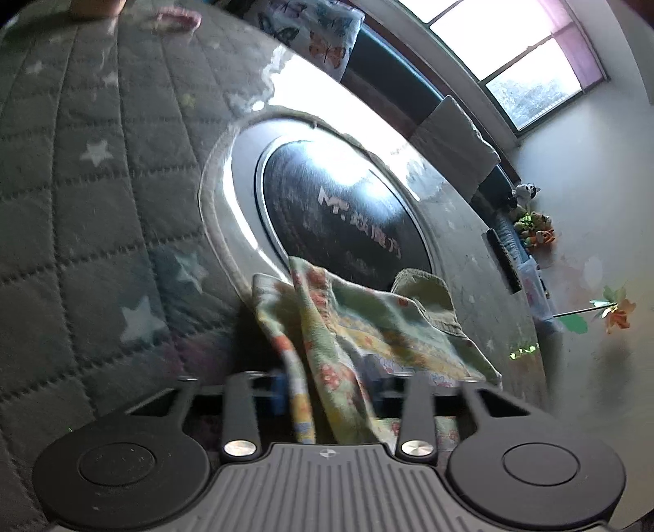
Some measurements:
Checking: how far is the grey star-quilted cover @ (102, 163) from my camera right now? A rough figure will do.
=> 141 mm
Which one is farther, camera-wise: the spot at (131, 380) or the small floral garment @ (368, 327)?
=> the small floral garment @ (368, 327)
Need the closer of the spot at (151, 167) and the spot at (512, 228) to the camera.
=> the spot at (151, 167)
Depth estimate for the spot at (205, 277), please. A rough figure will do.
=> 165 mm
